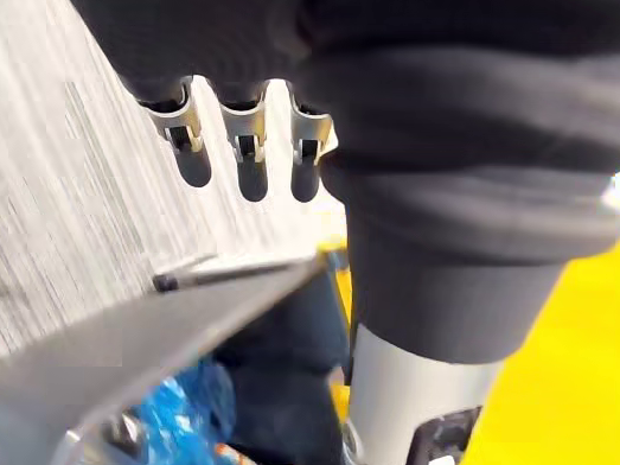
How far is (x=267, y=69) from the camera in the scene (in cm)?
7.6

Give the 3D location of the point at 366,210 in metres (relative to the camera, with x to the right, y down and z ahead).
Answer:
(0.010, -0.004, 0.065)

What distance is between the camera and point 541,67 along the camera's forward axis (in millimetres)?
42

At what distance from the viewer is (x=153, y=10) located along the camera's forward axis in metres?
0.062

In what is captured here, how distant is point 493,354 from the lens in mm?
78

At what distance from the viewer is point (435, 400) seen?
89mm

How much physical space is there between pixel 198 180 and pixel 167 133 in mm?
36

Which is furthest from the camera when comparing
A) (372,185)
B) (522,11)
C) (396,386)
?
(396,386)

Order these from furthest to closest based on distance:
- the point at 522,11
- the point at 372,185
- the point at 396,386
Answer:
the point at 396,386 > the point at 372,185 > the point at 522,11

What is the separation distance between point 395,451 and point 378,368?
2.9 centimetres

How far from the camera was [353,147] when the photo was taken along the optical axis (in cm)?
6.3

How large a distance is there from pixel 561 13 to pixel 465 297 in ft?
0.140

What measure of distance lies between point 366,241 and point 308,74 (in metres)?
0.033

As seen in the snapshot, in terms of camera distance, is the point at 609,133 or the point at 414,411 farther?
the point at 414,411

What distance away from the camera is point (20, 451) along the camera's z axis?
0.202 metres

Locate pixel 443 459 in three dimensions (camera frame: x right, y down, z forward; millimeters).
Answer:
(38, 64, 98)

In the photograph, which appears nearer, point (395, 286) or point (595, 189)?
point (595, 189)

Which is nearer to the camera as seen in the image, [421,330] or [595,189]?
[595,189]

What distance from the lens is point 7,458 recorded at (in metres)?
0.216

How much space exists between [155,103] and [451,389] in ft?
0.416

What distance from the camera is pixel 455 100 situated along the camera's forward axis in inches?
1.84

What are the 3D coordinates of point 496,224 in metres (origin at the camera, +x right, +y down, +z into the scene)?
(0.027, -0.001, 0.052)
